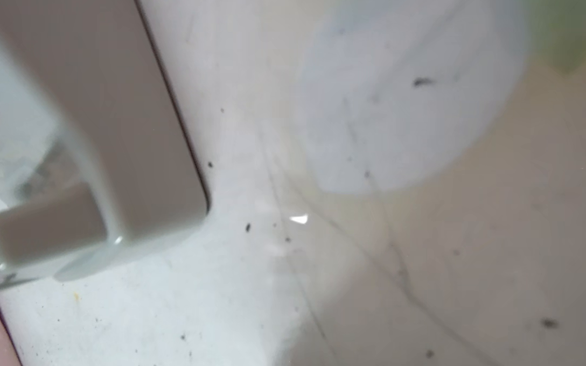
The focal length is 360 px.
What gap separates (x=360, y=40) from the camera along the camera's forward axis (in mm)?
65

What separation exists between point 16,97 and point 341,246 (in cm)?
7.1

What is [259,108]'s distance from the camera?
79mm

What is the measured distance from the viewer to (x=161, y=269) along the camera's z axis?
11.4cm

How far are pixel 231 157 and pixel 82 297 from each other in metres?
0.114

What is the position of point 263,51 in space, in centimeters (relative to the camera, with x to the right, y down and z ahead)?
(-0.6, -2.5, 7.6)

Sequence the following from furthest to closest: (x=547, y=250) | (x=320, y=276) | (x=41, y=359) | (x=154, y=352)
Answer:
(x=41, y=359), (x=154, y=352), (x=320, y=276), (x=547, y=250)

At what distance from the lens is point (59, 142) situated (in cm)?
7.3

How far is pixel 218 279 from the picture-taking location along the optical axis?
9.9 cm

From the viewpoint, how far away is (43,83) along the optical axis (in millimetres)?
70

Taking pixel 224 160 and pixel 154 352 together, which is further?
pixel 154 352

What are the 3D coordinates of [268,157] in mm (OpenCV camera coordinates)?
(-6, -5, 81)

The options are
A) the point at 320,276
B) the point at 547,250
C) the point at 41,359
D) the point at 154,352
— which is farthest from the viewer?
the point at 41,359

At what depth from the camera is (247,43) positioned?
3.05 inches

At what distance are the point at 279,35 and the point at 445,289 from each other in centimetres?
5.5

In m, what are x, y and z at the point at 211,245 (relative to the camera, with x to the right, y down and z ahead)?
(-0.022, 0.016, 0.098)

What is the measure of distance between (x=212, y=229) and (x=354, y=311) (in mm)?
42

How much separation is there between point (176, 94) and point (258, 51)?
0.090ft

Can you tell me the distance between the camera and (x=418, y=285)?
0.224 feet

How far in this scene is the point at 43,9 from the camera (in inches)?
2.88

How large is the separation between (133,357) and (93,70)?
0.356 feet

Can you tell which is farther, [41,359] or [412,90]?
[41,359]

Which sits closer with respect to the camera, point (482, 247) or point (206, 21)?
point (482, 247)
